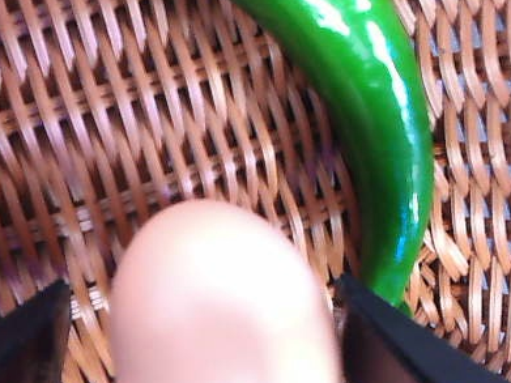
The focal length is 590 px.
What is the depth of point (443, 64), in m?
0.14
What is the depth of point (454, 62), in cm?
13.6
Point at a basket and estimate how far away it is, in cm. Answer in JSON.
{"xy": [111, 92], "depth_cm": 13.4}
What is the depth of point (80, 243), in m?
0.14
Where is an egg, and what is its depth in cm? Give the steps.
Pixel: (225, 352)
Edge pixels: (110, 332), (333, 332)
Size in the image = 333 − 110 = 223 px
True size ≈ 4.1 cm
Distance from the camera = focal length × true size / size in the image = 590 × 4.1 / 223 = 10.8 cm
